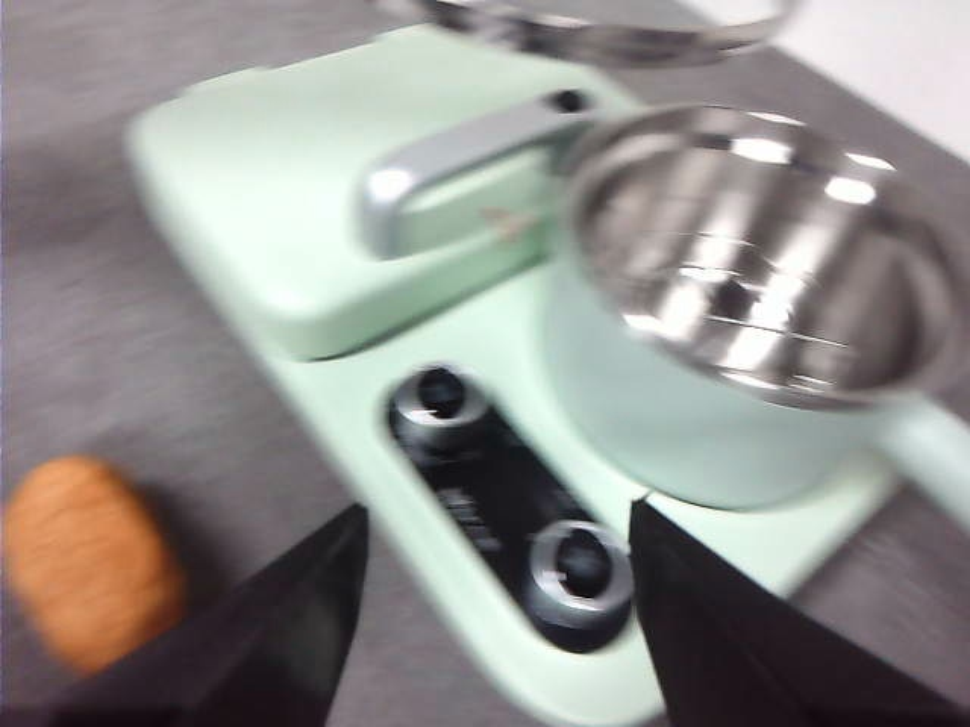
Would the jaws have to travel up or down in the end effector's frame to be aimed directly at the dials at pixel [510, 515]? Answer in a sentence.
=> In the gripper frame, the vertical direction toward the dials at pixel [510, 515] is down.
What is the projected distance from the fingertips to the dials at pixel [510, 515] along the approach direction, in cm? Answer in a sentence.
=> In the gripper's forward direction, the gap from the tips to the dials at pixel [510, 515] measures 12.4 cm.
